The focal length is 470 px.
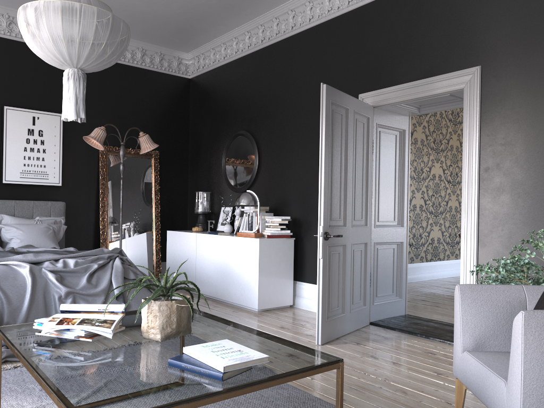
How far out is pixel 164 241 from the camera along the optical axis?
26.3ft

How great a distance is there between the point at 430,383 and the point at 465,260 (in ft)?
4.43

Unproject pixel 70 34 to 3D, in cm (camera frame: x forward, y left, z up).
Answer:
(324, 138, 123)

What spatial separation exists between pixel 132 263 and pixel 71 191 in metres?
2.57

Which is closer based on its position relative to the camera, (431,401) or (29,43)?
(431,401)

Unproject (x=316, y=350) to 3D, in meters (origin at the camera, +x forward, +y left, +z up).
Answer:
(2.15, -0.20, -0.63)

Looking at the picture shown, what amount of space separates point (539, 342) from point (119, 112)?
6.90 meters

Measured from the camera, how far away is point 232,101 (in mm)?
7232

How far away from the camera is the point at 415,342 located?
442 cm

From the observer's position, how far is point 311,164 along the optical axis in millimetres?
5847

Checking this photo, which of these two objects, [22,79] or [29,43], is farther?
[22,79]

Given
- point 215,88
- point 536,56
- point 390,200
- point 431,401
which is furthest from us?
point 215,88

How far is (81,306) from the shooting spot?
7.81 feet

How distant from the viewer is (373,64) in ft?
16.8

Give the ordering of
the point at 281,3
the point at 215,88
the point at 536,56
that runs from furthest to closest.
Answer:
the point at 215,88 > the point at 281,3 > the point at 536,56

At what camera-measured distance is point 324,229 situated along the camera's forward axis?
4.27 meters

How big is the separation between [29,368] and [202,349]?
69cm

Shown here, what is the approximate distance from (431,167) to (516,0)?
16.7 feet

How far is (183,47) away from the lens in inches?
307

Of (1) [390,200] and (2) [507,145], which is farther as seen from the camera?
(1) [390,200]

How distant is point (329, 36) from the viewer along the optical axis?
5638mm

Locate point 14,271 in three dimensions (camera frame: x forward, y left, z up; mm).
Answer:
(4260, 2328, -527)

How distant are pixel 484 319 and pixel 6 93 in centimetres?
658
